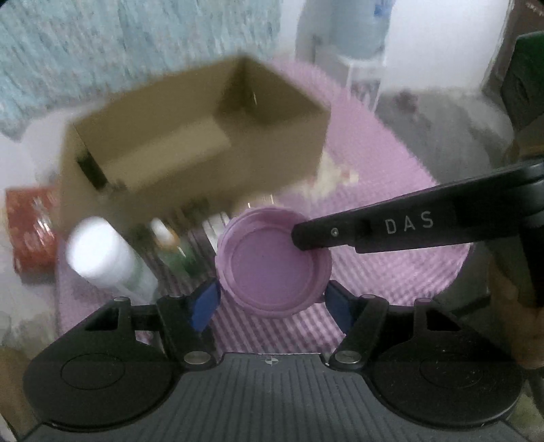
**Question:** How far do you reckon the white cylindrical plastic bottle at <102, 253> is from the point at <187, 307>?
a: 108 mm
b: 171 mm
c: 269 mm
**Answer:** a: 108 mm

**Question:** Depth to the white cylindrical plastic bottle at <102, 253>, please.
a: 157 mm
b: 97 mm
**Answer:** a: 157 mm

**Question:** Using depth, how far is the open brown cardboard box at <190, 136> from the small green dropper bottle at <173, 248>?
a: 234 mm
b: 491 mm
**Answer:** a: 234 mm

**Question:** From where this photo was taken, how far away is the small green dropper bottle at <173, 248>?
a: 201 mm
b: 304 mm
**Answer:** a: 201 mm

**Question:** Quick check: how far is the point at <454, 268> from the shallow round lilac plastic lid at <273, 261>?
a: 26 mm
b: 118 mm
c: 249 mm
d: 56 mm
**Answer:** c: 249 mm

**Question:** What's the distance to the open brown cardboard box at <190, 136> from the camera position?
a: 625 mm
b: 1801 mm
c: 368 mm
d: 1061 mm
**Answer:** c: 368 mm

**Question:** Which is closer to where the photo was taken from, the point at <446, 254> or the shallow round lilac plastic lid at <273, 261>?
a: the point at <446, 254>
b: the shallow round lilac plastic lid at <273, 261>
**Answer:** b: the shallow round lilac plastic lid at <273, 261>

